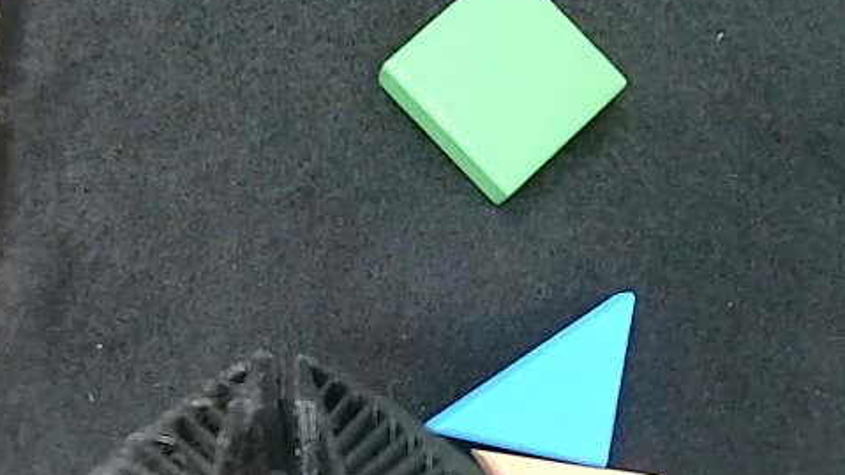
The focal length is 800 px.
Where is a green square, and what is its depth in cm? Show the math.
Pixel: (500, 78)
Edge pixels: (436, 140), (566, 16)
Size in the image = √((566 - 436)² + (140 - 16)²) = 180 px
Physical size ≈ 3.7 cm
Distance from the camera = focal length × physical size / size in the image = 800 × 3.7 / 180 = 16.4 cm
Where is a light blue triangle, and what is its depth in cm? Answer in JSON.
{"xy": [551, 405], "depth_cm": 15.1}
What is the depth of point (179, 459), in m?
0.10
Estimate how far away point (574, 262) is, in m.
0.16
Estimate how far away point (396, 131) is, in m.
0.16
